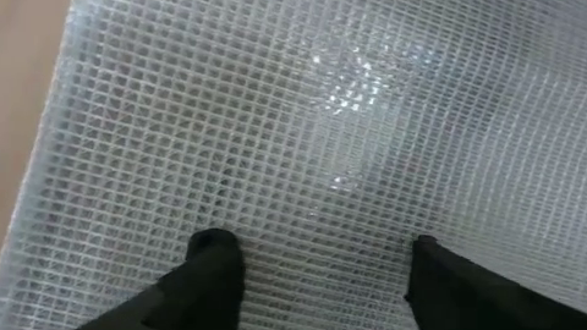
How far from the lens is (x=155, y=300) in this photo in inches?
2.61

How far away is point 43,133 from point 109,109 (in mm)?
16

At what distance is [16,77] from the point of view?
87mm

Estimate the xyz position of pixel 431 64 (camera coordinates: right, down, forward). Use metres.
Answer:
(0.036, -0.026, 0.104)

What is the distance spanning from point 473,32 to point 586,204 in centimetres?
6.0

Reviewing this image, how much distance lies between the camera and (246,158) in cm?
9.8

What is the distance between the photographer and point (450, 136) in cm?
10.6

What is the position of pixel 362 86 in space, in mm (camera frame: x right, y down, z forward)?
(17, -20, 101)

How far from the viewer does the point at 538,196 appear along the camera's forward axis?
0.367ft

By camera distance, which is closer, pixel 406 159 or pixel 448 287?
pixel 448 287

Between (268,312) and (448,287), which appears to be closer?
(448,287)

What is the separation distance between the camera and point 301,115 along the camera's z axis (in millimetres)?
100

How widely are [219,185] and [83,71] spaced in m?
0.040

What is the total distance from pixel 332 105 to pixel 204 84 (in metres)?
0.032

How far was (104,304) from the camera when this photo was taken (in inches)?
3.74

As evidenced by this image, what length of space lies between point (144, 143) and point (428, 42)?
0.075 metres

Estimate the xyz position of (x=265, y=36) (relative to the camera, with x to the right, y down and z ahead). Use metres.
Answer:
(-0.007, -0.031, 0.096)

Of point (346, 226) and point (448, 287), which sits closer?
point (448, 287)

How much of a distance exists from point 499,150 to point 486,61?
0.96 inches

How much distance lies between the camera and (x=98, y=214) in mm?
93

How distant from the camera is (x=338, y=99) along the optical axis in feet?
0.330
